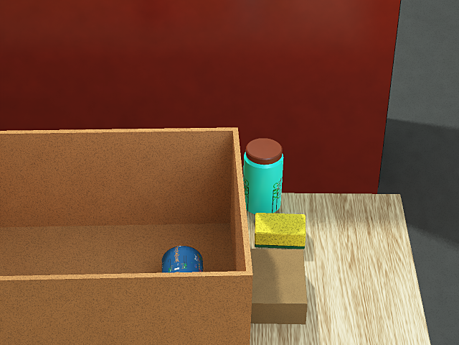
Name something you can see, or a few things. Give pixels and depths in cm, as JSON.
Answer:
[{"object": "jar", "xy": [262, 175], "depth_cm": 224.7}, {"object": "sponge", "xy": [280, 231], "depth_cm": 221.9}]

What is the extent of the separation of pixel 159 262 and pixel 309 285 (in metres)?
0.279

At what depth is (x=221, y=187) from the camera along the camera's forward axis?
2235 millimetres

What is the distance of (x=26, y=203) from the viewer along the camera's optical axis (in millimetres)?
2233

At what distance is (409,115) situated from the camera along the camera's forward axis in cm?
374.4

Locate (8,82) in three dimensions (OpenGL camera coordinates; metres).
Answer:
(-0.477, 0.195, -2.571)

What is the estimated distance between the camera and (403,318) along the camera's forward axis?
209.1 centimetres

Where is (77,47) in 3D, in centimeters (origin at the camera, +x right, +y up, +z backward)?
(-32.1, 26.4, -252.1)

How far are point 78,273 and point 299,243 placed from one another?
16.28 inches

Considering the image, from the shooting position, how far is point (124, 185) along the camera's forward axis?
7.282 feet

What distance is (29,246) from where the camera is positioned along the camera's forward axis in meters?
2.222

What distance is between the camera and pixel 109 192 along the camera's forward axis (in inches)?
87.67

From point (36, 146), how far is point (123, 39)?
17.44 inches

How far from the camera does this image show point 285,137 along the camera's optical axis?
266.7cm

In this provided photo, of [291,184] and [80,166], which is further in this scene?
[291,184]

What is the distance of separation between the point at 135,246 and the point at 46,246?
16.4 cm

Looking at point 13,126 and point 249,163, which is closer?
point 249,163
